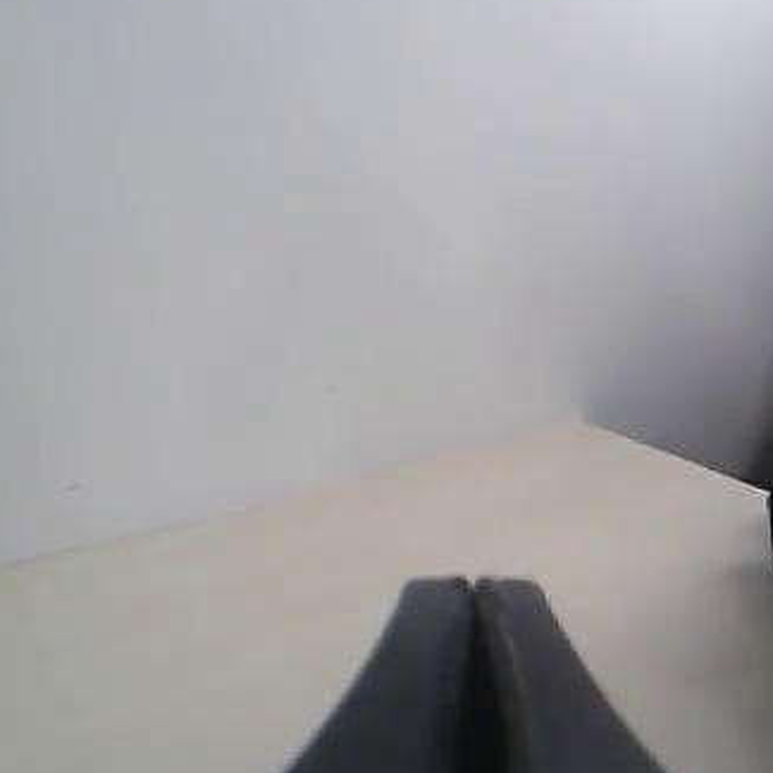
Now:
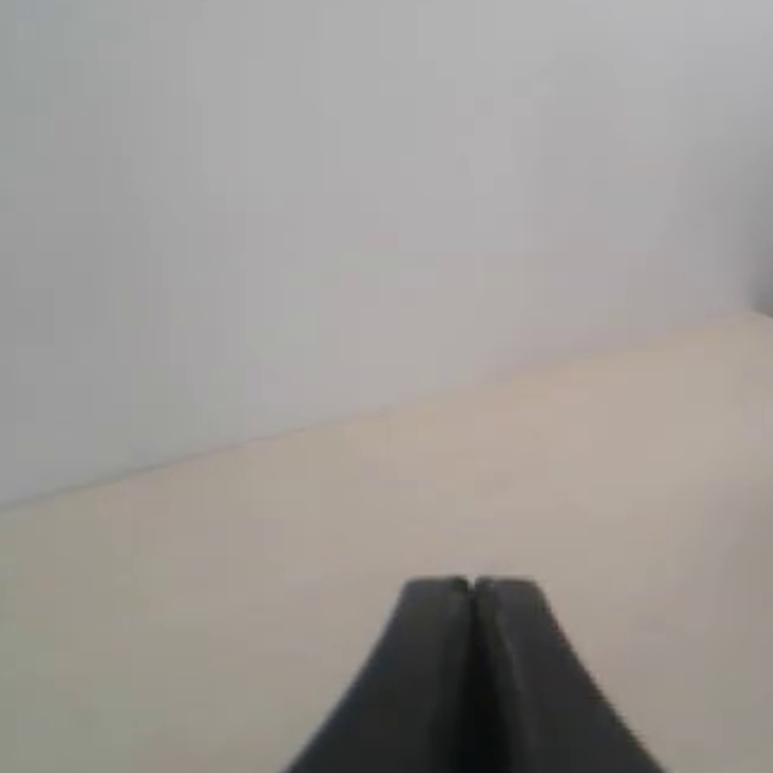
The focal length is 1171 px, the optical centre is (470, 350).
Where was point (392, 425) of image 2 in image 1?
[197, 543]
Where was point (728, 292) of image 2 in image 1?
[558, 400]
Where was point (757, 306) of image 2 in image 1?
[586, 415]
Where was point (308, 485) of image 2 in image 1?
[96, 616]
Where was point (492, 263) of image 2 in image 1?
[316, 369]
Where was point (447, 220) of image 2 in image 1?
[269, 325]
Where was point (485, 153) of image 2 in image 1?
[313, 257]
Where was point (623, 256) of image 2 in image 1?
[454, 364]
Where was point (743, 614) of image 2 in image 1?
out of view
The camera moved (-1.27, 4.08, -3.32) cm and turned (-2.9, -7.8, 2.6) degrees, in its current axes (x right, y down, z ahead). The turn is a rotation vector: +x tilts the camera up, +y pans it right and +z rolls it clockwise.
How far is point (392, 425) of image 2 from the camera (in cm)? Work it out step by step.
Match in image 1: (197, 543)
Lens distortion: small
Corrected for the turn = (197, 543) rotated by (2.9, 7.8, -2.6) degrees = (370, 487)
Parallax in y = 487 - 425 = 62 px
Pixels from centre = 487 - 350 = 137 px
Depth = (focal length * move down - pixels from centre * move ahead) / parallax = (1171 * 4.08 - 137 * (-3.32)) / 62 = (4777.68 - (-454.84)) / 62 = 5232.52 / 62 = 84.4 cm
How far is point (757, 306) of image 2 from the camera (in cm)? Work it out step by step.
Match in image 1: (586, 415)
Lens distortion: small
Corrected for the turn = (586, 415) rotated by (2.9, 7.8, -2.6) degrees = (751, 347)
Parallax in y = 347 - 306 = 41 px
Pixels from centre = 347 - 350 = -3 px
Depth = (focal length * move down - pixels from centre * move ahead) / parallax = (1171 * 4.08 - (-3) * (-3.32)) / 41 = (4777.68 - 9.96) / 41 = 4767.72 / 41 = 116.3 cm
